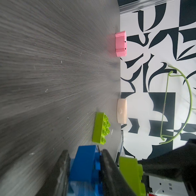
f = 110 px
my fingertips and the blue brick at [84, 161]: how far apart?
0.7 centimetres
